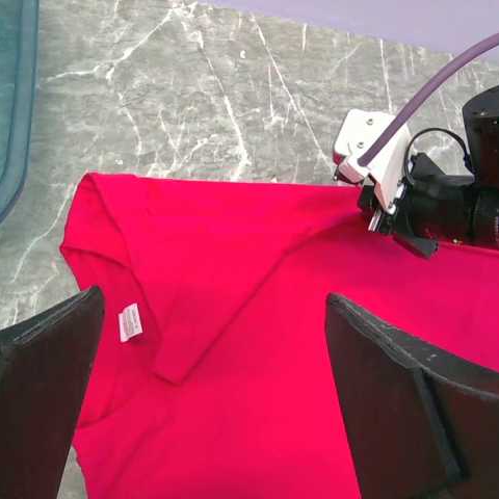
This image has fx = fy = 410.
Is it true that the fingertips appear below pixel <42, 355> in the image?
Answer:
No.
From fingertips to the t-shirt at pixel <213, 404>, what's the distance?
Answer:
235 mm.
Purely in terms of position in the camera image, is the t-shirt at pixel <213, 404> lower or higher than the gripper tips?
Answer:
Lower.
